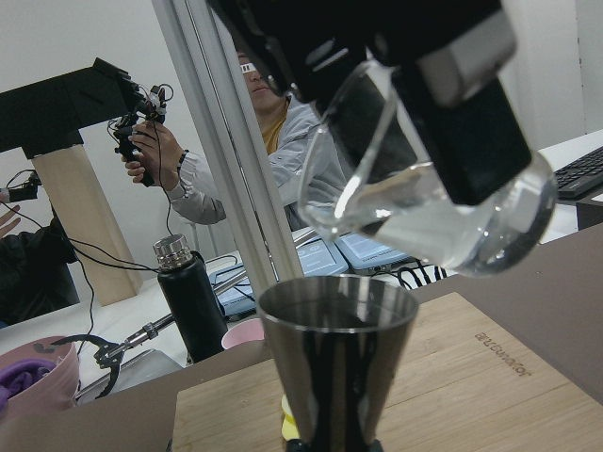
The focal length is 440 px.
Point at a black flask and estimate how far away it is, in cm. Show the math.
Position in the image: (183, 278)
Endpoints: (169, 305), (211, 287)
Apparent size = √((211 − 169)² + (305 − 287)²) = 46 px
Real size ≈ 6.7 cm
Depth = focal length × real size ÷ apparent size = 440 × 6.7 ÷ 46 = 64.1 cm
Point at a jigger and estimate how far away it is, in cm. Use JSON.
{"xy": [337, 330], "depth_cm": 12.0}
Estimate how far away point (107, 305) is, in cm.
110.4
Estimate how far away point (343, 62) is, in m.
0.163
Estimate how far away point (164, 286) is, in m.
0.649
